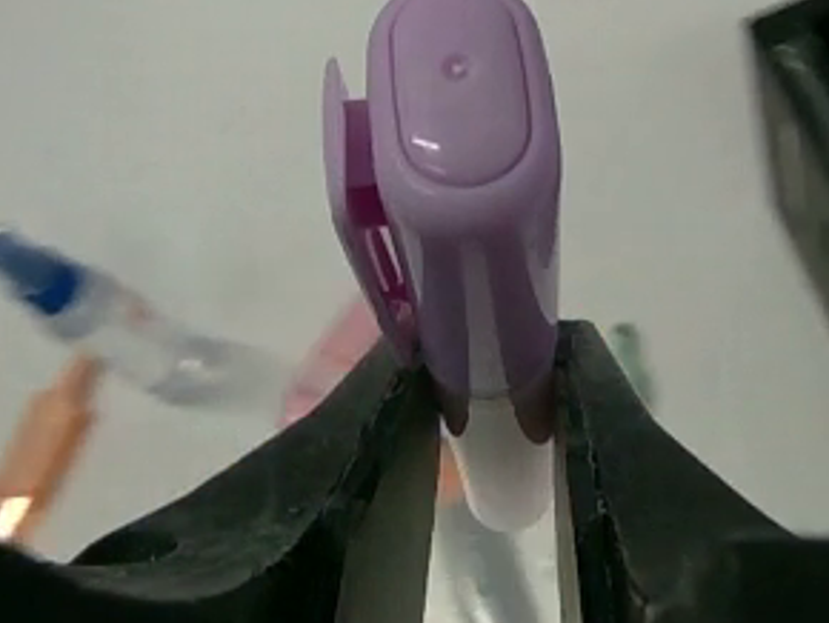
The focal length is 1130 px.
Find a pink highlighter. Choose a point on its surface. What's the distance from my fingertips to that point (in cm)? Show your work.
Where the fingertips would meet: pixel (495, 348), depth ≈ 14.9 cm
Pink highlighter: pixel (441, 161), depth ≈ 9.3 cm
Forward = object depth − fingertip depth = 9.3 − 14.9 = -5.6 cm
Right of the fingertips ≈ -0.2 cm
Down from the fingertips ≈ -2.3 cm
Distance = √(forward² + right² + down²) = √((-5.6)² + (-0.2)² + (-2.3)²) = 6.1 cm
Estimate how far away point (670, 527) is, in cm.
8.1
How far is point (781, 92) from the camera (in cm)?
34.8
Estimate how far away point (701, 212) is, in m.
0.48
